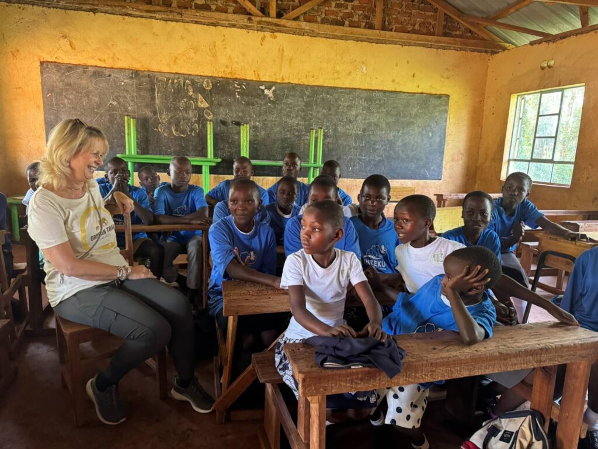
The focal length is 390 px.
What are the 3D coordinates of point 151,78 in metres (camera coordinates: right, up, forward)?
(-2.13, 2.11, 5.66)

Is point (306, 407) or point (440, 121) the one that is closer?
point (306, 407)

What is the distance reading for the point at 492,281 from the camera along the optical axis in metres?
1.40

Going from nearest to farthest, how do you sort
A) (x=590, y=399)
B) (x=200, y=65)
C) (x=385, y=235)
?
(x=590, y=399) < (x=385, y=235) < (x=200, y=65)

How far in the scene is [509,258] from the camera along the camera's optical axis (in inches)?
116

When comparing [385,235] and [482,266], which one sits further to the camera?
[385,235]

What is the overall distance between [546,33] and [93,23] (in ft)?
21.7

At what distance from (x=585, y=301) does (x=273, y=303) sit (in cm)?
143

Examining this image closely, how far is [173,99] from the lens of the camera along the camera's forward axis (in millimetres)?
5770

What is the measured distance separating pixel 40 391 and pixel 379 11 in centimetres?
671

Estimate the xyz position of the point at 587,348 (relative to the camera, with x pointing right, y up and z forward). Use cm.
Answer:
(99, -43, 136)

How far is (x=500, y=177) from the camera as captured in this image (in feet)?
22.7

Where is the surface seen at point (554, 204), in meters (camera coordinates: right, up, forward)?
(3.87, 0.31, 5.95)

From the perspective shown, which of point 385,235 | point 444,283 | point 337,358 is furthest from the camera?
point 385,235

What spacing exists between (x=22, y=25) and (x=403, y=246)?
5.96 metres

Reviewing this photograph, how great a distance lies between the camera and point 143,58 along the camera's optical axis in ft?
18.4

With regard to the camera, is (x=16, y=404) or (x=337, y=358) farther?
(x=16, y=404)

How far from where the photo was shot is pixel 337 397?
1.46 meters

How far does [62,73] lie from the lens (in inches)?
212

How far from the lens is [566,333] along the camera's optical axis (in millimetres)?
1414

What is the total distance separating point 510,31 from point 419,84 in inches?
64.7

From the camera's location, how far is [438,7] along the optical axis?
659cm

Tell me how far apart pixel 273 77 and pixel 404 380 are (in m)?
5.75
